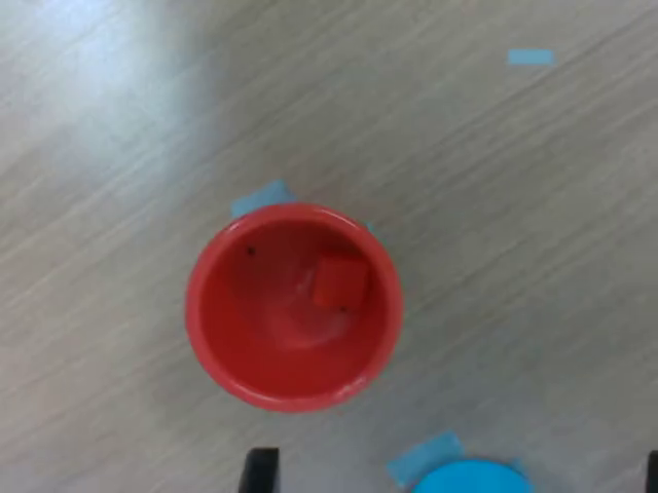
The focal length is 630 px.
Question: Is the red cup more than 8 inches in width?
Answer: no

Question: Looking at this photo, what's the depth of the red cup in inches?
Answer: 13.6 inches

